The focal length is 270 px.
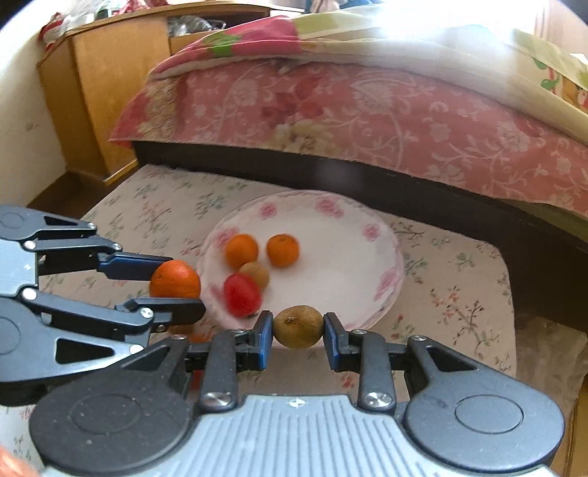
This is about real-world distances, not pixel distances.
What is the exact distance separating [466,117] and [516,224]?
13.7 cm

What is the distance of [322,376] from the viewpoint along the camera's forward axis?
0.19 meters

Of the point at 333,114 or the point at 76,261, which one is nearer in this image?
the point at 76,261

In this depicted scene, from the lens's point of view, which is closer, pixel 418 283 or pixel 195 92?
pixel 418 283

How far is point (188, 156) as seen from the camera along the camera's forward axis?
1.282ft

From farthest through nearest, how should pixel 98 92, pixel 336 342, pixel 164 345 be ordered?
pixel 98 92 > pixel 336 342 > pixel 164 345

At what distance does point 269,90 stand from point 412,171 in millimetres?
196

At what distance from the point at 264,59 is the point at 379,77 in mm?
144

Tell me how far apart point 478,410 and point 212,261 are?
0.769ft

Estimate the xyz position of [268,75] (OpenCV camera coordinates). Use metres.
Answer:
(-0.035, -0.221, 0.284)

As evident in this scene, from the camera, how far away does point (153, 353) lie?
74 mm

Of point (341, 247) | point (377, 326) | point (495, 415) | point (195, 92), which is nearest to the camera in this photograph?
point (495, 415)

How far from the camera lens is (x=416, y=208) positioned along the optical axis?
0.964 feet

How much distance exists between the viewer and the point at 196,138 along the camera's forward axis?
0.36m

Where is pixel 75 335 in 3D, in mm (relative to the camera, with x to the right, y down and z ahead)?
(-89, 33, 80)

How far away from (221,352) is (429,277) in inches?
8.93

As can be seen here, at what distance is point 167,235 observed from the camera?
30.5 centimetres

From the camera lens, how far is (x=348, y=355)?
0.316 feet

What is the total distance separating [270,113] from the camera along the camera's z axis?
304 millimetres

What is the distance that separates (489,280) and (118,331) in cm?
31.2

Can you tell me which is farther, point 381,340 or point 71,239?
point 71,239

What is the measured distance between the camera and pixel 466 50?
7.45 inches

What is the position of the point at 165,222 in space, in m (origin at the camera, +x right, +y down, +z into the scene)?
(-0.169, -0.041, 0.321)
